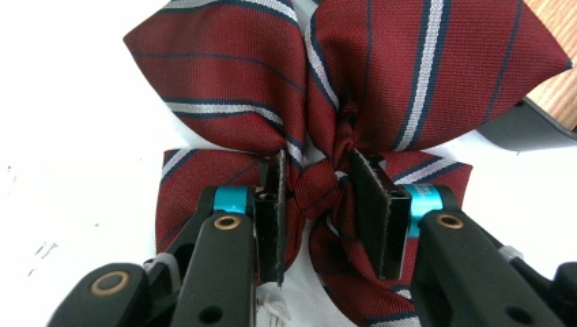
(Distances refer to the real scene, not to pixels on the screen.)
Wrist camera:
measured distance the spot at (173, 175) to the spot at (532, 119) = 111 mm
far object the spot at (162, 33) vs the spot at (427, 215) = the spot at (162, 33)
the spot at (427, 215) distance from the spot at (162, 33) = 101 mm
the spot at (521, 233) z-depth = 112 mm
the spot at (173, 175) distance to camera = 95 mm
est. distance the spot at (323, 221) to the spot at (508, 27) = 69 mm
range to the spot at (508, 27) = 71 mm
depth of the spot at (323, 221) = 91 mm
